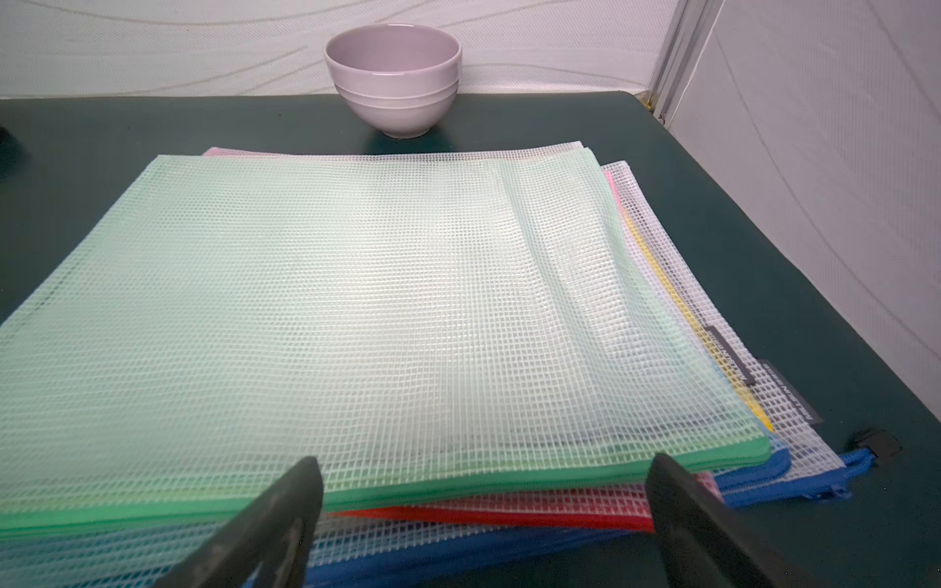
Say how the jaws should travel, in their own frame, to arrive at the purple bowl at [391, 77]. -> left by 0.068m, then up by 0.113m, then forward by 0.233m
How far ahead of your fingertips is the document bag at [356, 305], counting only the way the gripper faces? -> approx. 0.110m
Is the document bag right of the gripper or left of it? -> left
